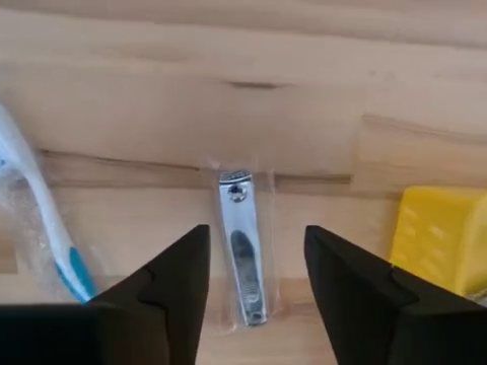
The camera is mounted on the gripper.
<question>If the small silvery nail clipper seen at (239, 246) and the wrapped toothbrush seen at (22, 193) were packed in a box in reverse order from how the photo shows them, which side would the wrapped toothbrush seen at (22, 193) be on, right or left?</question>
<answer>Right.</answer>
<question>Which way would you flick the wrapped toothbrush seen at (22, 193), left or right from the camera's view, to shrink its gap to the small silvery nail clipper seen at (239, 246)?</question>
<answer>Right.</answer>
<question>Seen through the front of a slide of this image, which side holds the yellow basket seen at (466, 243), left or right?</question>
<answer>Right.</answer>
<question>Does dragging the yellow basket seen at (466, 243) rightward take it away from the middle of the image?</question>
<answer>Yes.</answer>
